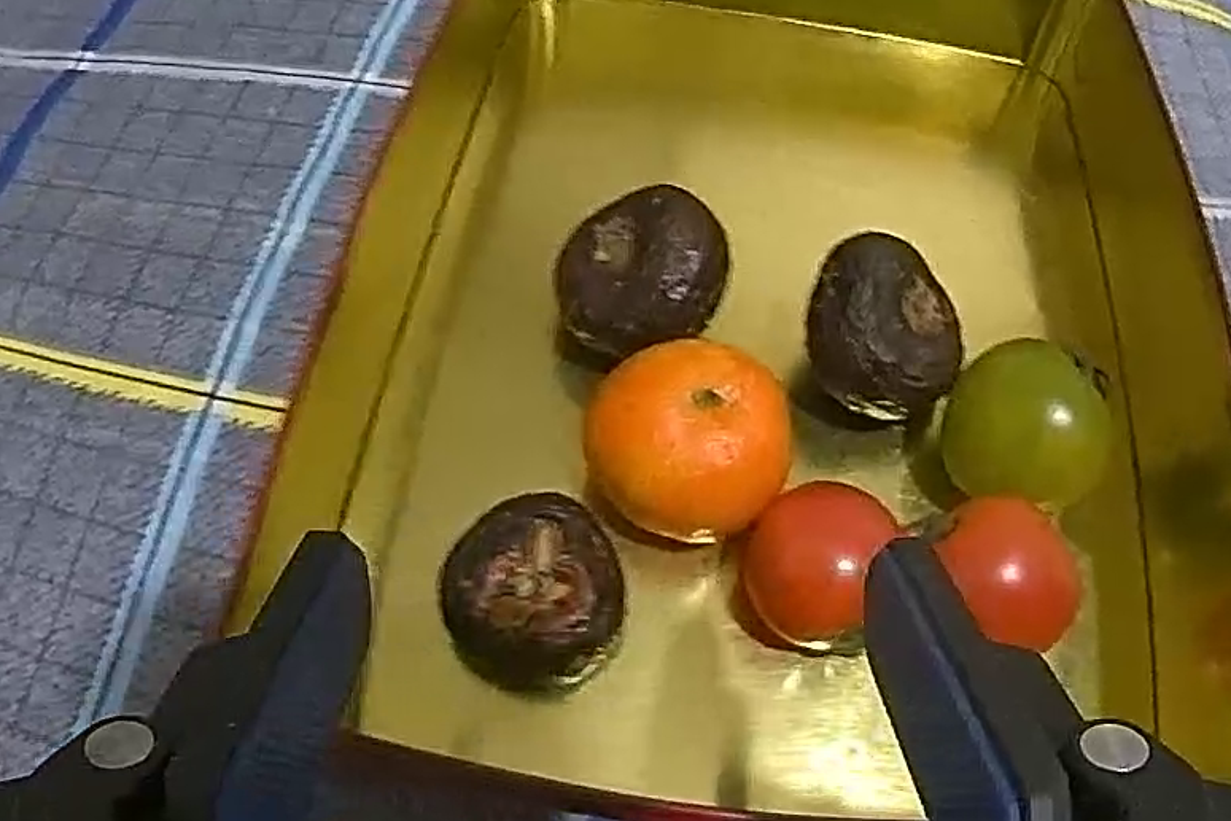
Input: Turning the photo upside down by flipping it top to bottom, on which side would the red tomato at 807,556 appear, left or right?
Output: right
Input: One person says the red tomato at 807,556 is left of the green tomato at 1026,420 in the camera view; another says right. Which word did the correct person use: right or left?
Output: left
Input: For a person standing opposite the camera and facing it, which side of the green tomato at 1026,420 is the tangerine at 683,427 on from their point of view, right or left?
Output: right
